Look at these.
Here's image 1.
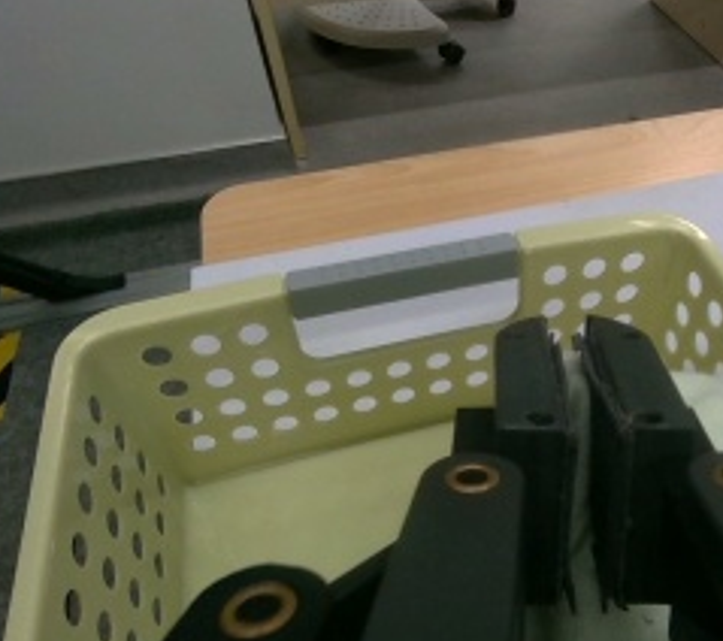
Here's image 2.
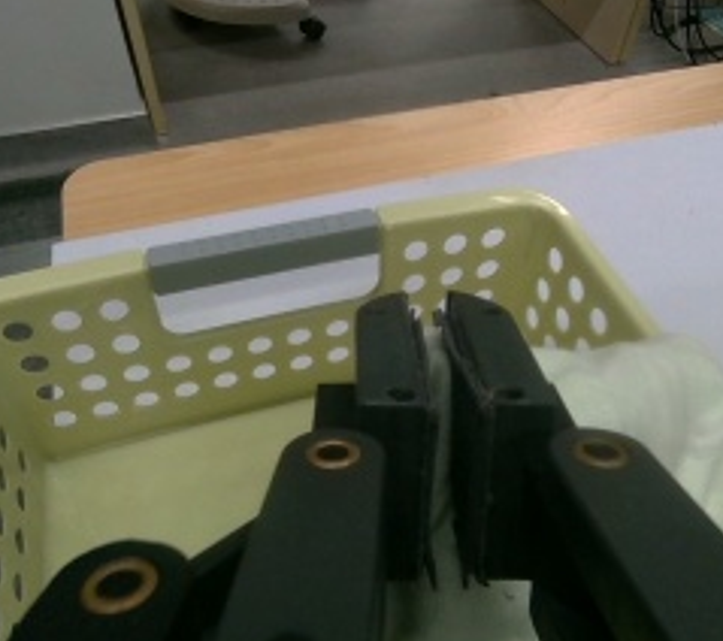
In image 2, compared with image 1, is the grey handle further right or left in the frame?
left
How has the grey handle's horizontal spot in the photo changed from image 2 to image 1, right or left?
right
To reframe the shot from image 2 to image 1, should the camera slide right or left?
left
